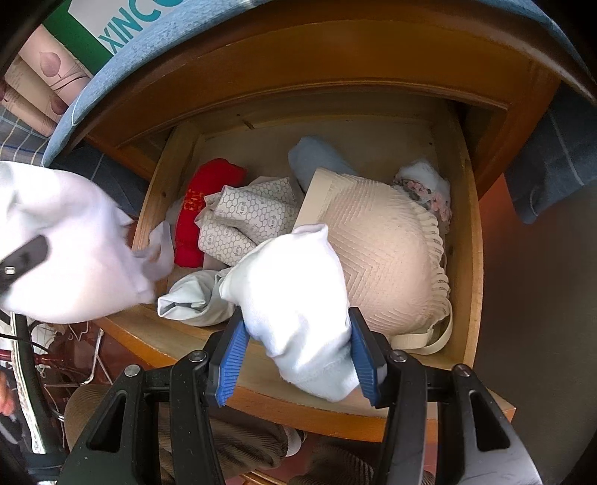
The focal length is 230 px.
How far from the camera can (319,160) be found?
203 millimetres

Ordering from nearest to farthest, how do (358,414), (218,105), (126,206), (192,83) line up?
(358,414), (192,83), (218,105), (126,206)

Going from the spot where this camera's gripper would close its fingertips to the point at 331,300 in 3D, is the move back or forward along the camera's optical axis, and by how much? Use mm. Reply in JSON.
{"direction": "back", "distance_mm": 31}

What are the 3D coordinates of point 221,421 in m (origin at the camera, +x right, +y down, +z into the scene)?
(-0.105, 0.235, 0.246)

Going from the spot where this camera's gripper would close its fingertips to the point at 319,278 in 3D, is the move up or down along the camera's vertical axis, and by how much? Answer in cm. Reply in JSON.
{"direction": "up", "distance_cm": 2.6}

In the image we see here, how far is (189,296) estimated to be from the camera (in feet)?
0.575

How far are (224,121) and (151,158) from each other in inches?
4.71

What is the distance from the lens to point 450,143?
0.164m

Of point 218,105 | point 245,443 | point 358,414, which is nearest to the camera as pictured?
point 358,414

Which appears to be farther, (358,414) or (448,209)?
(448,209)

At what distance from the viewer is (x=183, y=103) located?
5.26 inches

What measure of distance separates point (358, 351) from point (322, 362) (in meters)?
0.018

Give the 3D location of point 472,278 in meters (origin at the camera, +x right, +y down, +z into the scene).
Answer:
(0.125, 0.017, 0.127)

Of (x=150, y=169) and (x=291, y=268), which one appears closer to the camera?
(x=291, y=268)

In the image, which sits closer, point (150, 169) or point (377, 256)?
point (377, 256)

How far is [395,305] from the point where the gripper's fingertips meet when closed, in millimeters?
73

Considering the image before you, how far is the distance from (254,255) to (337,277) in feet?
0.128

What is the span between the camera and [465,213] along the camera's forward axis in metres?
0.145

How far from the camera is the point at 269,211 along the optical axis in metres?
0.178

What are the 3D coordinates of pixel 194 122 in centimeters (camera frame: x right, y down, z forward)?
(-15.8, -20.4, 28.4)

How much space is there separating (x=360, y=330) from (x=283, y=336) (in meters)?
0.034

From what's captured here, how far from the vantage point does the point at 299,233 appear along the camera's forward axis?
106 mm

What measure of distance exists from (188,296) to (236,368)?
0.368ft

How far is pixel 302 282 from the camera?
0.322 ft

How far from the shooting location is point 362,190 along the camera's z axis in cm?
15.7

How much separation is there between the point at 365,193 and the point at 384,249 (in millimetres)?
42

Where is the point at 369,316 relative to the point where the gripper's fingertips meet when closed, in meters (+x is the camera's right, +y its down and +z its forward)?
(0.050, 0.007, 0.024)
